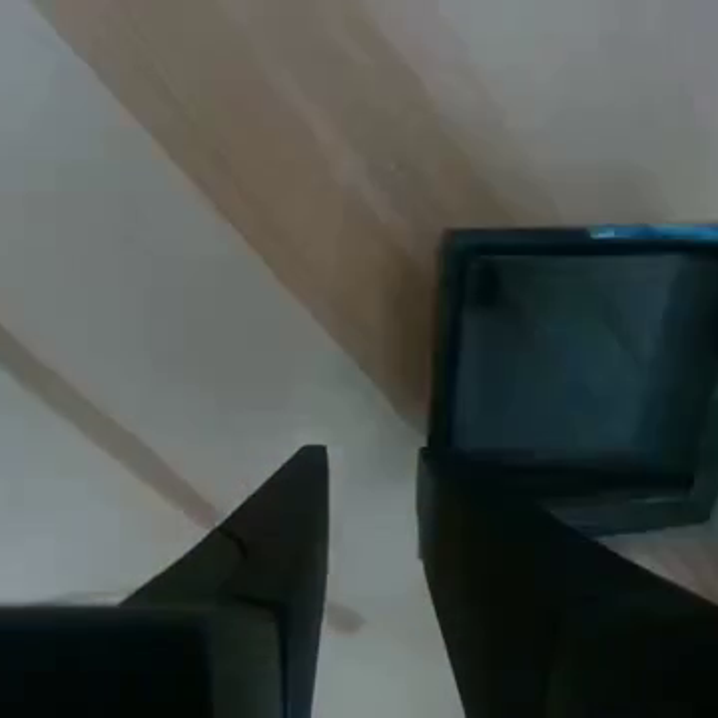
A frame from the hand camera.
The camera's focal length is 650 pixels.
<question>Advance the TCP 2 inches along its approach direction: would it remain short of the small square black dish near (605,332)? Return a boolean.</question>
<answer>False</answer>
<question>How far does the small square black dish sit to either side of the jaws? Use a full sentence.</question>
<answer>Laterally, the small square black dish lies away from the gripper tips by 1.7 inches right.</answer>
<question>From what the wrist cam shows, up or down to be dead-on the small square black dish? Use a full sentence.</question>
<answer>To point right at the small square black dish, the image-frame shift for the gripper is up.</answer>
